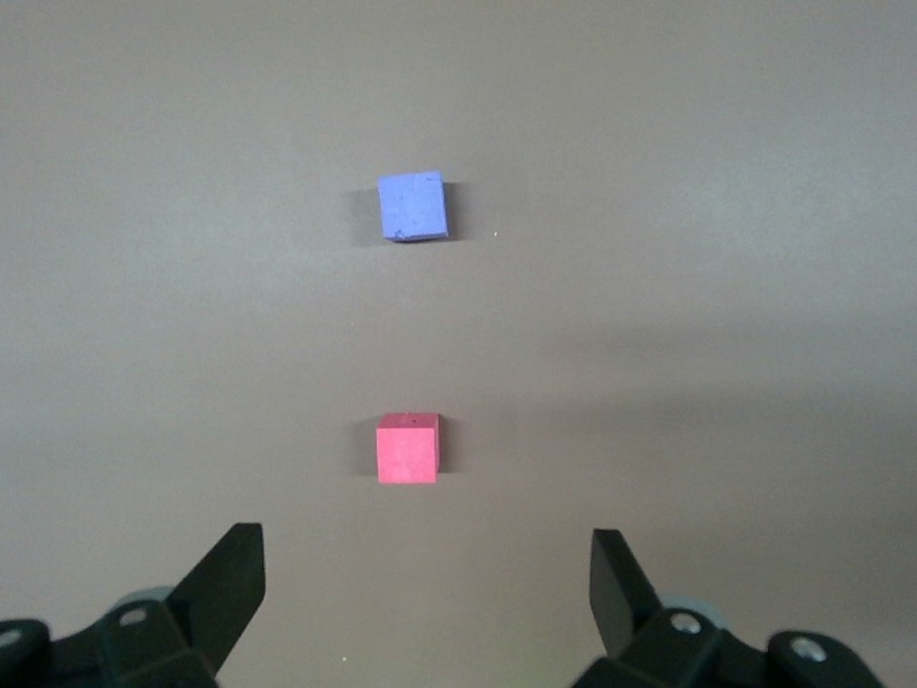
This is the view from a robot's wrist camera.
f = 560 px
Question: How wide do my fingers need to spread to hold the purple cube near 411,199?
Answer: Width-wise, the purple cube near 411,199 comes in at 6.1 centimeters.

